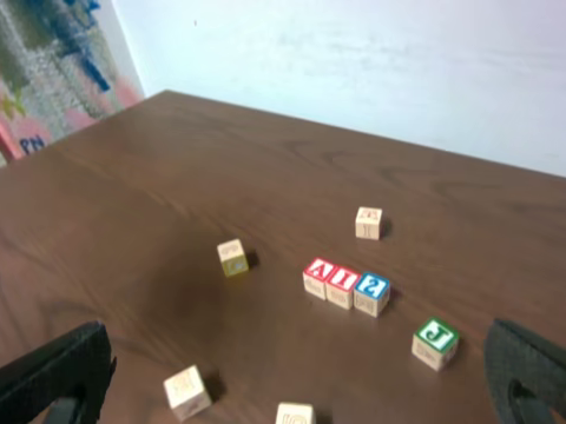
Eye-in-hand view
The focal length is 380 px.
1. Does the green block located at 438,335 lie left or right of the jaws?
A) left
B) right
B
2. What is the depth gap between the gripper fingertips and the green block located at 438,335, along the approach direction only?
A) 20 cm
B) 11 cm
A
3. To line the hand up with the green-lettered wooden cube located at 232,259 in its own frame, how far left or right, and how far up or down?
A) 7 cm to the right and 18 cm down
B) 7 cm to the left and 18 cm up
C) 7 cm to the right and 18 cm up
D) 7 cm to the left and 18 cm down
D
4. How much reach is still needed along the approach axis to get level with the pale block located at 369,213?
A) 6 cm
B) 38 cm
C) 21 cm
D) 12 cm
B
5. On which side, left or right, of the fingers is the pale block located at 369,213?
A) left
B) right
B
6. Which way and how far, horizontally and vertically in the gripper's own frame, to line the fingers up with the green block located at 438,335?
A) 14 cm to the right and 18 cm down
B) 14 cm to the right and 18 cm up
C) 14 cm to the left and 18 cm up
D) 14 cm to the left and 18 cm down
A
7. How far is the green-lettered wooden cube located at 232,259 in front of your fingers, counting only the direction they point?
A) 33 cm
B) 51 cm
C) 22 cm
A
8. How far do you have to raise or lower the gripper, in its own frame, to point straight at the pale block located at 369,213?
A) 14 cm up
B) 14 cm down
B
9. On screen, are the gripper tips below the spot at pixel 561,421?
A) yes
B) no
B
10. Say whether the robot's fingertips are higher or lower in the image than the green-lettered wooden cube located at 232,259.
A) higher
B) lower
B
